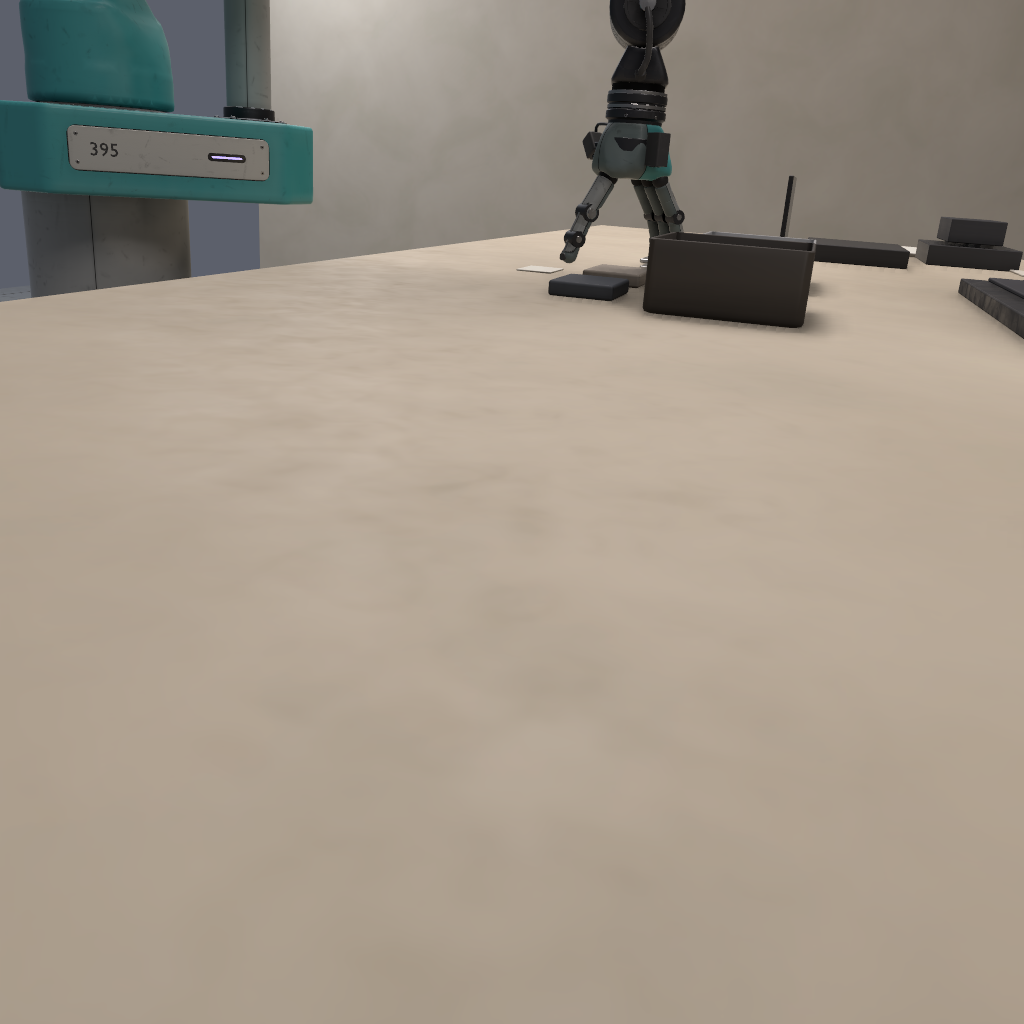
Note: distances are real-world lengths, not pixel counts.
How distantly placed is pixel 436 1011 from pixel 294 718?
0.073 m

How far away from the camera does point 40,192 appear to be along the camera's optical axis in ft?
3.239

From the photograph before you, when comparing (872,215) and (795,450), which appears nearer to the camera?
(795,450)

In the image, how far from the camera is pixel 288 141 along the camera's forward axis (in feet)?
3.266

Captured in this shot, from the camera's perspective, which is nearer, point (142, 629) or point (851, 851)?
point (851, 851)

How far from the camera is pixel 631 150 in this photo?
94.4 centimetres

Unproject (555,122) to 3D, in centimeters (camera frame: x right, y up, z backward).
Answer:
(18.4, 164.7, -406.4)

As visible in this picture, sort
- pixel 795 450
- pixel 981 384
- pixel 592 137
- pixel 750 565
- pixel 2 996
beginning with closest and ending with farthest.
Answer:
pixel 2 996
pixel 750 565
pixel 795 450
pixel 981 384
pixel 592 137

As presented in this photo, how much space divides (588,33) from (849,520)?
4106 millimetres

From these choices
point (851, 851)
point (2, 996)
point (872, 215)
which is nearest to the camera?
point (2, 996)

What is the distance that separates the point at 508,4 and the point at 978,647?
14.153 feet

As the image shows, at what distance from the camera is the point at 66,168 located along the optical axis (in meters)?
0.908

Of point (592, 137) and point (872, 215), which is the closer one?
point (592, 137)

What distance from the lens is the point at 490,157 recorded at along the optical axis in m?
4.187

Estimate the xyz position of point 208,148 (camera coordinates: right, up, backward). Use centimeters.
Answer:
(-30.3, 36.3, -95.9)

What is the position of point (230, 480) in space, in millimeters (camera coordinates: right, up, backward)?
(-92, 10, -314)

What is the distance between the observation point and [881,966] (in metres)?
0.134

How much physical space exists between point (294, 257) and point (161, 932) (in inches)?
187.13

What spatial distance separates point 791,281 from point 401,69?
3.917m

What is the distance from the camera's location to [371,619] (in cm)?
22.5

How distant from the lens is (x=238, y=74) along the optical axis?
3.672 feet

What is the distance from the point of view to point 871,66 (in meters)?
3.664

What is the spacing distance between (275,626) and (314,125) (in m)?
4.604
